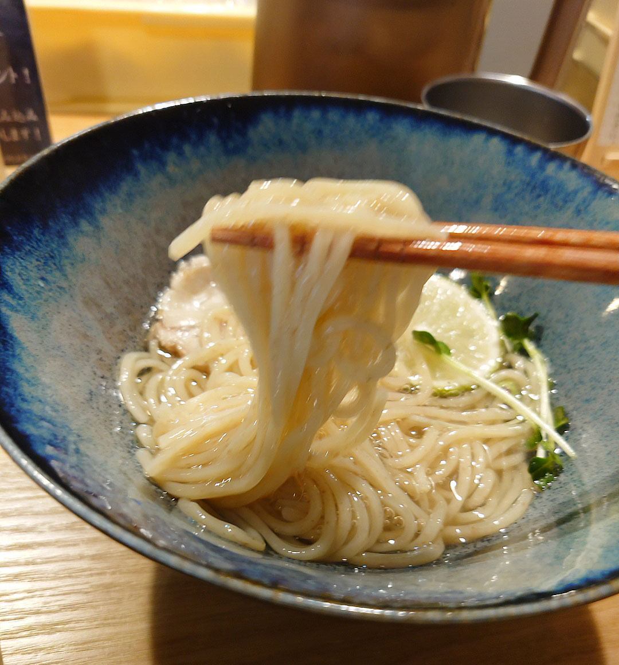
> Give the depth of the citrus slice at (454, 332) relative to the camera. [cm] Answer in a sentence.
The camera sees the citrus slice at (454, 332) at a depth of 31.1 cm.
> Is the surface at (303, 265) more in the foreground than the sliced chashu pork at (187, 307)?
yes
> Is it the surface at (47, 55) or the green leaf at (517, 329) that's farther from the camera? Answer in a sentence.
Of the surface at (47, 55) and the green leaf at (517, 329), the one farther from the camera is the surface at (47, 55).
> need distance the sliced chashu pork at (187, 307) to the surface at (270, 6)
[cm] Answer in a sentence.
From the sliced chashu pork at (187, 307) to the surface at (270, 6) it is 14.5 cm.
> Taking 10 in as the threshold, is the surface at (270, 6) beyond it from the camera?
yes
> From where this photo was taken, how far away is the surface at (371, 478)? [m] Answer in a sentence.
From the lens, the surface at (371, 478) is about 0.261 m away.
